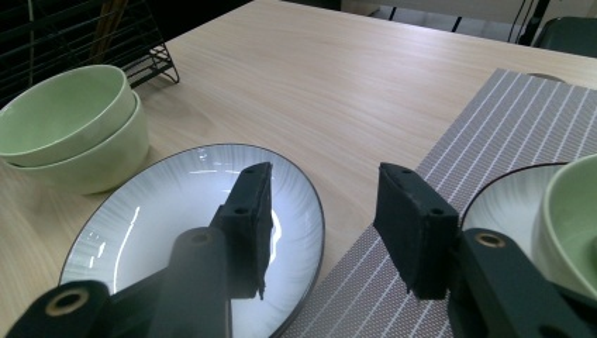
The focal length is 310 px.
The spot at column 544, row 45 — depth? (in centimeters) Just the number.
80.3

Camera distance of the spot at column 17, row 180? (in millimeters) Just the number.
336

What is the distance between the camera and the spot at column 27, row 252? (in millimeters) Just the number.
266

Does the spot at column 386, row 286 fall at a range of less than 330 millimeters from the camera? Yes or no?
yes

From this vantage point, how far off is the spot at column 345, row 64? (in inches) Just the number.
16.5

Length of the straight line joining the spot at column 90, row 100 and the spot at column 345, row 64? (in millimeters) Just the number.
309

